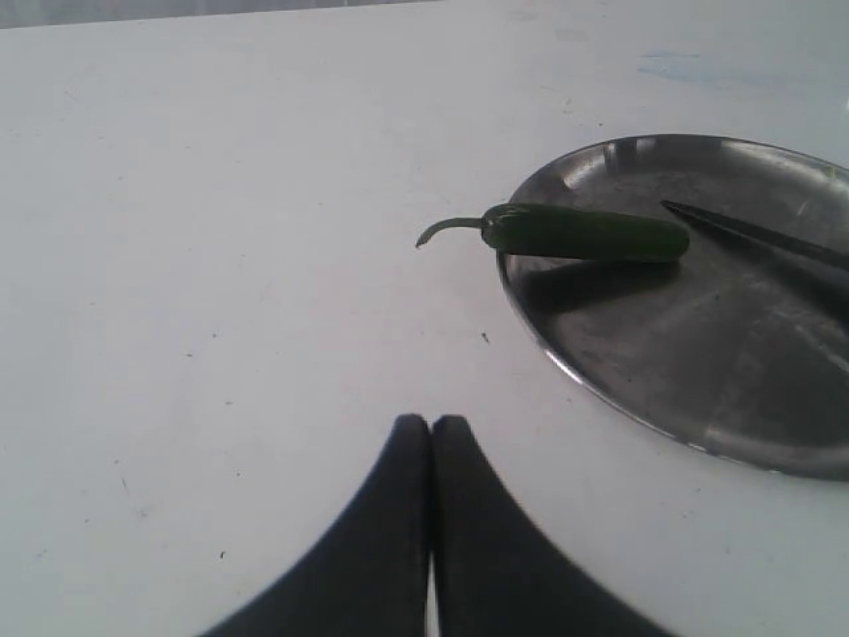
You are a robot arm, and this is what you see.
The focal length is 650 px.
lateral correction for the pepper located at (584, 234) = right 78 millimeters
camera range to the plate located at (662, 357) = 293 millimeters
L/R offset from the gripper to the plate located at (662, 357) = right 106 millimeters
remaining TCP advance to the pepper located at (584, 234) = 211 millimeters
